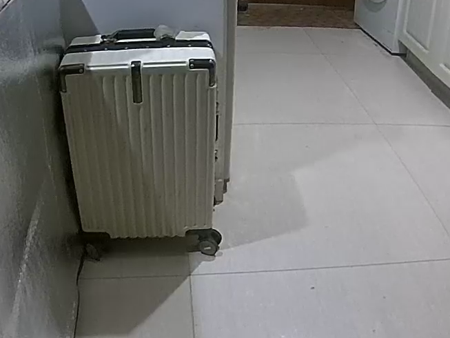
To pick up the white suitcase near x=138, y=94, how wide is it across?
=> Roughly 337 millimeters.
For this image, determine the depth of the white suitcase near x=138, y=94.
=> Roughly 1067 millimeters.
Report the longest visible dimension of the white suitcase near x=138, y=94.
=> Roughly 513 millimeters.
